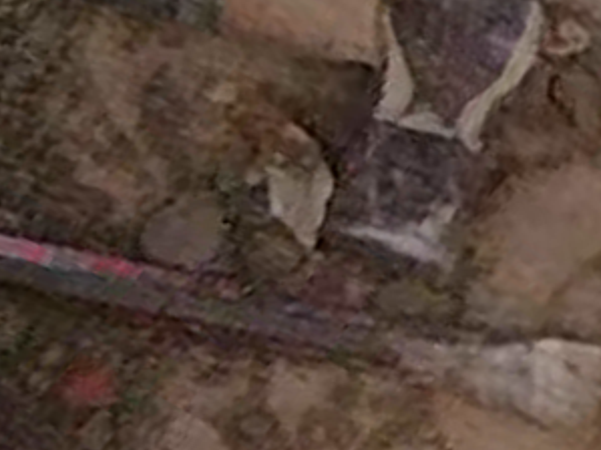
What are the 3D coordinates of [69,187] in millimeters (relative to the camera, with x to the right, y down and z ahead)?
(-61, -10, 404)

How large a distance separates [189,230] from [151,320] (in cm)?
2.6

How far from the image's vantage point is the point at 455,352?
38.8 centimetres

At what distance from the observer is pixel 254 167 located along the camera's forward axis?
409mm

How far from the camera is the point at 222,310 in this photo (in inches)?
15.70

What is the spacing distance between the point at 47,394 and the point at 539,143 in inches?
5.78

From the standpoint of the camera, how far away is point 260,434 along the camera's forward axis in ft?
1.286

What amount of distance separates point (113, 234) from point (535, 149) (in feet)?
0.378

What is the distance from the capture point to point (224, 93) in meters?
0.414

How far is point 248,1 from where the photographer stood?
0.395 m

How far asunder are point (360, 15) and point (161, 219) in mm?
74

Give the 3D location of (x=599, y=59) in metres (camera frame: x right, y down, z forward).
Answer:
(0.081, -0.045, 0.429)

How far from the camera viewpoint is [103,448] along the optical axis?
0.386m

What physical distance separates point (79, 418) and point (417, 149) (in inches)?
4.24

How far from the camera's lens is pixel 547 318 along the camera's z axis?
40.8cm

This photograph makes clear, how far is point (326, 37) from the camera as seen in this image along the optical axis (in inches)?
15.66

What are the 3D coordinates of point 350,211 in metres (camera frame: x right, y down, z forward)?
(0.012, -0.003, 0.381)

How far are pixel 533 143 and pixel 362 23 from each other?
0.195ft
